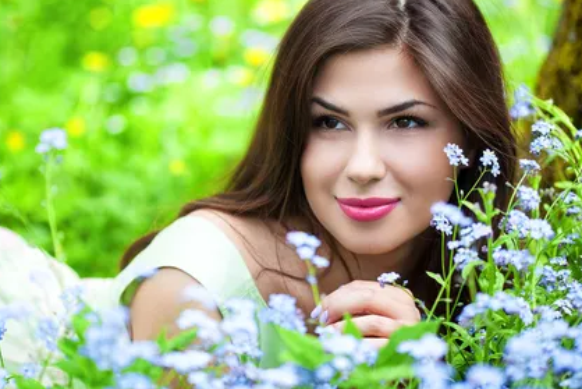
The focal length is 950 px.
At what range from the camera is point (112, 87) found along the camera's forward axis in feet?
13.4

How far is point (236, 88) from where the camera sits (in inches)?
164

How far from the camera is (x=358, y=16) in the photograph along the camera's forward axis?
2058mm

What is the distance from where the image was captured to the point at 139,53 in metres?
4.64

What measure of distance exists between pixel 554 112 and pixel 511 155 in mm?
161

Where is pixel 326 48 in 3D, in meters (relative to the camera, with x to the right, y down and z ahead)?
(0.08, -0.31, 2.03)

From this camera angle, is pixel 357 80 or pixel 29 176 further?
pixel 29 176

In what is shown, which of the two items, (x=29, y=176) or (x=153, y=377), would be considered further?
(x=29, y=176)

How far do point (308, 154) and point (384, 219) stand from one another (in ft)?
0.74

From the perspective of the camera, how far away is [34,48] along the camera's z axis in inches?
176

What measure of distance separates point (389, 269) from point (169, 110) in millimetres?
1826

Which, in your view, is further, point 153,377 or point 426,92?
point 426,92

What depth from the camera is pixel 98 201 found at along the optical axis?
342 centimetres

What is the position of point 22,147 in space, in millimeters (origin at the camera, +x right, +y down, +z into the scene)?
(-1055, -186, 3717)

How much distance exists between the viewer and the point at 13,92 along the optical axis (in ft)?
13.6

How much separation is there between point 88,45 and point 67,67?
21cm

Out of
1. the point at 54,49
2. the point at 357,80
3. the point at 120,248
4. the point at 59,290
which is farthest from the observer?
the point at 54,49

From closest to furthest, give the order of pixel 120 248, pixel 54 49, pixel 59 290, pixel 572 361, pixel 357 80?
pixel 572 361 → pixel 357 80 → pixel 59 290 → pixel 120 248 → pixel 54 49

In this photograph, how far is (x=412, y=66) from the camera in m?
2.03

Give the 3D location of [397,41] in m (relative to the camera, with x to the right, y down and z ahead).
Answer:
(0.23, -0.33, 2.04)

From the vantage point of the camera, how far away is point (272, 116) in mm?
2200

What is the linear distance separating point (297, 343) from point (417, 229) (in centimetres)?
87

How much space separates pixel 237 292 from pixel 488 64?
0.78 meters
